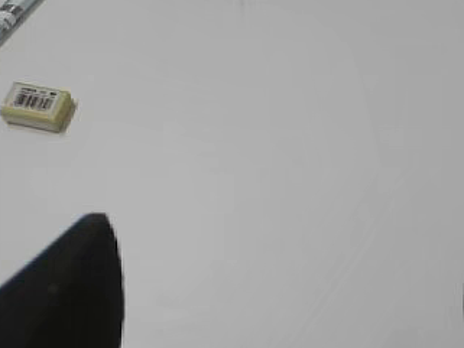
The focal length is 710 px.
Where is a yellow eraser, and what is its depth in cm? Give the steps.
Pixel: (33, 107)
Endpoints: (33, 128), (41, 86)
Size in pixels = √((41 - 33)² + (128 - 86)²) = 43 px
Real size ≈ 2.3 cm
Depth = focal length × real size / size in pixels = 710 × 2.3 / 43 = 38.0 cm
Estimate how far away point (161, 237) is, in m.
0.355
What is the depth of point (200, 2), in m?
0.440
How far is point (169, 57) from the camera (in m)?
0.417
